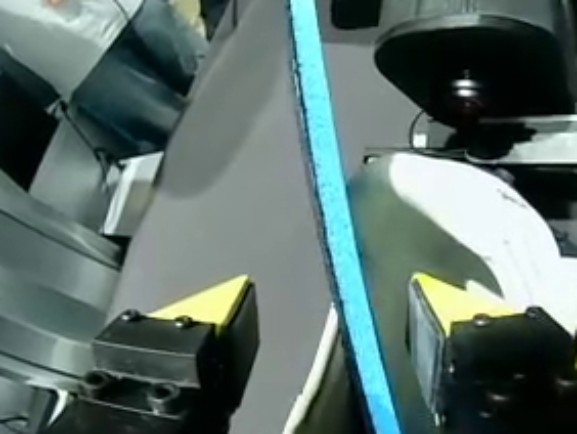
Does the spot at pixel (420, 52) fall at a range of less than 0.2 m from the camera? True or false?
true
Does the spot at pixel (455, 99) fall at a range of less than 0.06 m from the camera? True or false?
false
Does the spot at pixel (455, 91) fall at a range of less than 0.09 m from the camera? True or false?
false
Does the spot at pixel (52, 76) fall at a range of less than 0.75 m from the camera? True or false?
false
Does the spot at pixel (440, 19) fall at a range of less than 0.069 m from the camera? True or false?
false
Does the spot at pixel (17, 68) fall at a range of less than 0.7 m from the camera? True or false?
false
